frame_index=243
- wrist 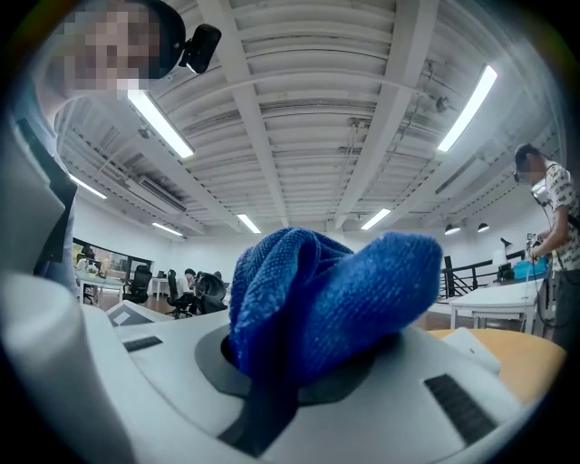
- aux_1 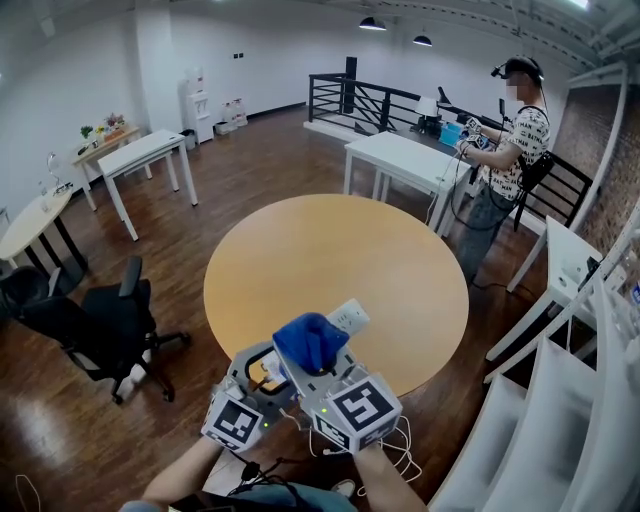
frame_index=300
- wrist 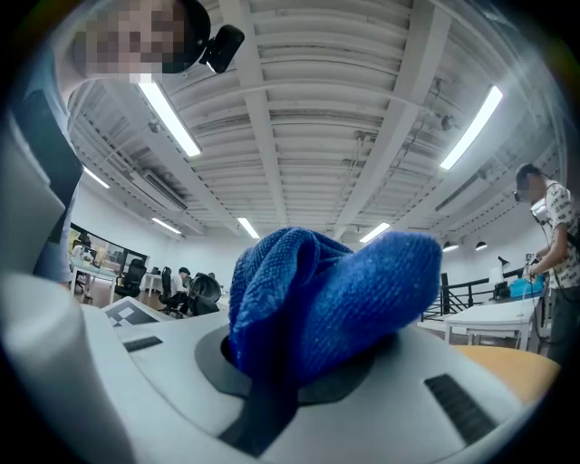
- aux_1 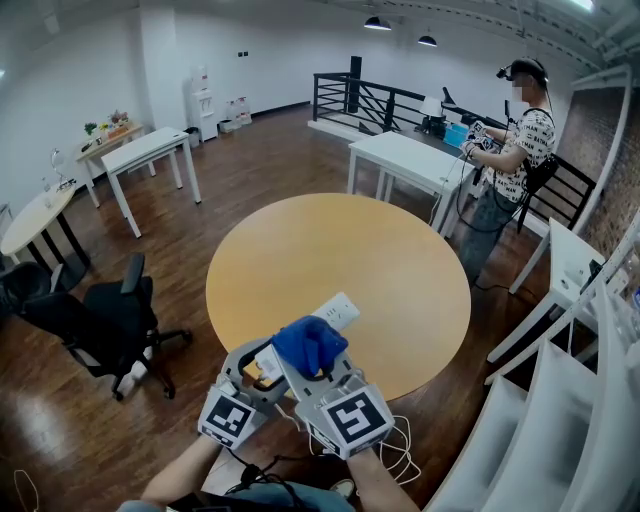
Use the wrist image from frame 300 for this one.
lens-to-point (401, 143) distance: 1.1 metres
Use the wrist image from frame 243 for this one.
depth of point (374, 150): 1.4 metres
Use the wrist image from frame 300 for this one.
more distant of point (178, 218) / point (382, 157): point (178, 218)
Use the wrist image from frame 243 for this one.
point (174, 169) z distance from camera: 1.8 metres
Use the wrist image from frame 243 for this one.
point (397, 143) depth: 1.4 metres
